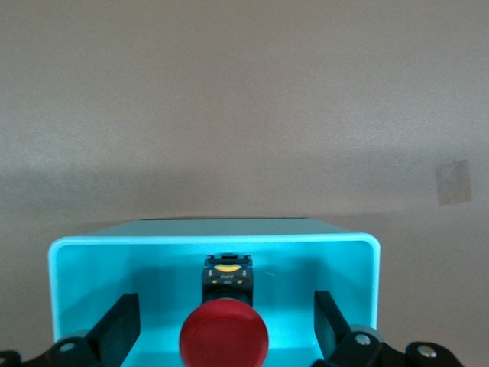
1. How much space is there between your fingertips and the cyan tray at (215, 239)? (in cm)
About 4.3 cm.
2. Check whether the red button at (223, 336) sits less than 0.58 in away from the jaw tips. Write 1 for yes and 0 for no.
0
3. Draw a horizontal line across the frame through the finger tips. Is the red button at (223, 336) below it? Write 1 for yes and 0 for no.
1.
